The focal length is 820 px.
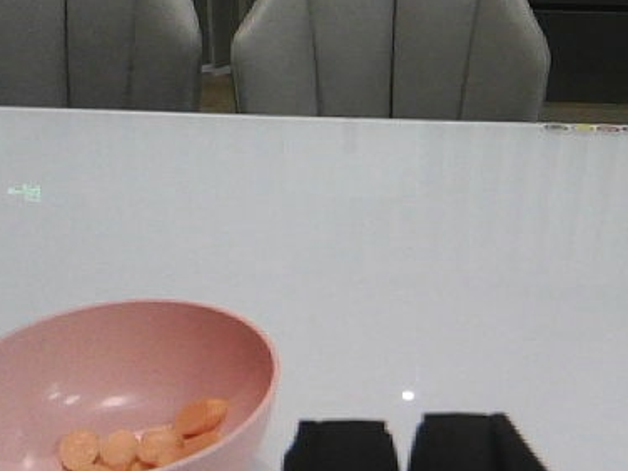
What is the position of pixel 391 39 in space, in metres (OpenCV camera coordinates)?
(0.125, -0.315, 1.324)

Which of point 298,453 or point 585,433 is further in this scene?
point 585,433

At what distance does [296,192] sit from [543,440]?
0.359 meters

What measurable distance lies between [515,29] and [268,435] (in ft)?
3.107

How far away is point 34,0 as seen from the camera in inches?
54.29

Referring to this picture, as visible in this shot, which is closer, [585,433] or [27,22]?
[585,433]

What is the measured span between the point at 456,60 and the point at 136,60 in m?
0.506

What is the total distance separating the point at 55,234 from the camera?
0.629 m

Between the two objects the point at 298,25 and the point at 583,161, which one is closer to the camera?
the point at 583,161

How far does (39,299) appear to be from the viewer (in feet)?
1.769

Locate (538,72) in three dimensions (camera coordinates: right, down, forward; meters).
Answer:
(0.327, -0.237, 1.182)

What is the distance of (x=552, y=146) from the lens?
0.825 metres

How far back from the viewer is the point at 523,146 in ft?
2.706

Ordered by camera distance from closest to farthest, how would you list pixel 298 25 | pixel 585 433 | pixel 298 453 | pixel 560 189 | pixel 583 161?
pixel 298 453 < pixel 585 433 < pixel 560 189 < pixel 583 161 < pixel 298 25

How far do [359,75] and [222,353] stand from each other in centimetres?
97.9

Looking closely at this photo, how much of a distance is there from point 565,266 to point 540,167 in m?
0.205

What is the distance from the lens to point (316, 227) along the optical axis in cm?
64.1

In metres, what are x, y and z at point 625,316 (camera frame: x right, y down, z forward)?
(0.200, 0.052, 0.514)

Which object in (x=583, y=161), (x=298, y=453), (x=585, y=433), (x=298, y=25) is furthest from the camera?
(x=298, y=25)

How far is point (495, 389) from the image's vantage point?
0.442 m

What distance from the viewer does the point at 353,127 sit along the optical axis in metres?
0.878

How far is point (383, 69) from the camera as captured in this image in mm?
1329

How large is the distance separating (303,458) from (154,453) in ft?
0.940
